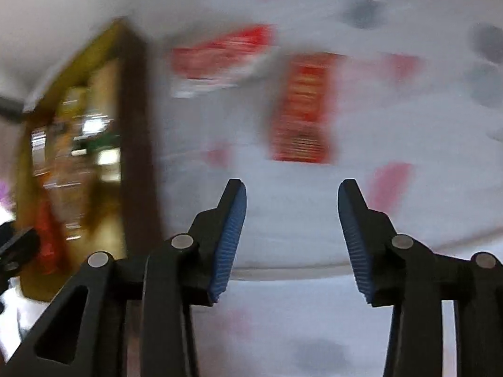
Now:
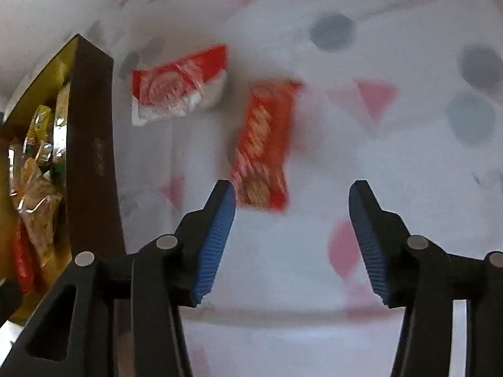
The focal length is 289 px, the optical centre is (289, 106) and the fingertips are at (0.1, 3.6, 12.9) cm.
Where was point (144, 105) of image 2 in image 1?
[186, 79]
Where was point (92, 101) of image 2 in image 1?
[133, 77]
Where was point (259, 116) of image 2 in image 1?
[300, 83]
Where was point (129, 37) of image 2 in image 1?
[169, 21]
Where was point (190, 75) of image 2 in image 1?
[234, 51]
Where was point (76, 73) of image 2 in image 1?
[114, 53]
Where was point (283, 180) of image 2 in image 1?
[326, 137]
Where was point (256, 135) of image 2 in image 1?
[299, 99]
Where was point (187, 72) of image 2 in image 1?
[231, 48]
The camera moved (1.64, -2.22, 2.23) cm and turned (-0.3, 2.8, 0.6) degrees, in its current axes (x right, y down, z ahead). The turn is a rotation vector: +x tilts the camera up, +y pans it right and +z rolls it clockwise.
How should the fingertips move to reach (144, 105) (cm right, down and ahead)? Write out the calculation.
Same point in image 1: (186, 79)
Lens distortion: too large to triangulate
Depth by eye ≈ 20.3 cm
Right of the camera ≈ -11.2 cm
Down from the camera ≈ -0.1 cm
Offset = (right, down, depth) − fingertips = (-11.2, -0.1, 20.3) − (0.1, 3.6, 12.9) = (-11.3, -3.7, 7.4) cm
Between the fingers? no
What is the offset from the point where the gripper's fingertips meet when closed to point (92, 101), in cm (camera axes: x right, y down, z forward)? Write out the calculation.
Same point in image 1: (133, 77)
Lens distortion: too large to triangulate
Depth by eye ≈ 21.2 cm
Right of the camera ≈ -17.4 cm
Down from the camera ≈ -0.4 cm
Offset = (right, down, depth) − fingertips = (-17.4, -0.4, 21.2) − (0.1, 3.6, 12.9) = (-17.5, -4.0, 8.3) cm
Between the fingers? no
